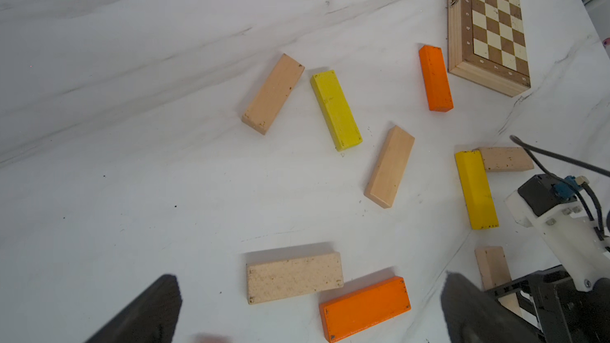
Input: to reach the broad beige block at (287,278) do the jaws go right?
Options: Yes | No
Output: No
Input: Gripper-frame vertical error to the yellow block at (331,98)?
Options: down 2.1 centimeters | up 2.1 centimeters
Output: down 2.1 centimeters
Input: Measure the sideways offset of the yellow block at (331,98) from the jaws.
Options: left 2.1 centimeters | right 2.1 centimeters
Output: right 2.1 centimeters
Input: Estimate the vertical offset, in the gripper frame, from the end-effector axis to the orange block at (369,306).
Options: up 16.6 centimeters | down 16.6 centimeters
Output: down 16.6 centimeters
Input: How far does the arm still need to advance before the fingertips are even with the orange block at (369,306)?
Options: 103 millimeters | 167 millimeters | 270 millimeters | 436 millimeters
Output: 103 millimeters
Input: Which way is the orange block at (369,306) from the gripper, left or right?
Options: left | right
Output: right
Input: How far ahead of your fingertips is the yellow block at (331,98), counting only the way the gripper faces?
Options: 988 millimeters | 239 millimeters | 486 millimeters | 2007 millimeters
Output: 239 millimeters
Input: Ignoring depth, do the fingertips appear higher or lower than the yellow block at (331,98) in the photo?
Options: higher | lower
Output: lower
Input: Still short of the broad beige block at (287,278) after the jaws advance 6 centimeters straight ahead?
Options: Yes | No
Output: Yes
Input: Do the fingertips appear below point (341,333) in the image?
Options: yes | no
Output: no
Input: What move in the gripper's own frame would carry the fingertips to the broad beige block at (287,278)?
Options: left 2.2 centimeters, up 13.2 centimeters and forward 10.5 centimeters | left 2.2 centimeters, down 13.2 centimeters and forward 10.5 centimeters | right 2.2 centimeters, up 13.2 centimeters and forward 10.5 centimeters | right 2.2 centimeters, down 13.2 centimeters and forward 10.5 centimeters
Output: left 2.2 centimeters, down 13.2 centimeters and forward 10.5 centimeters
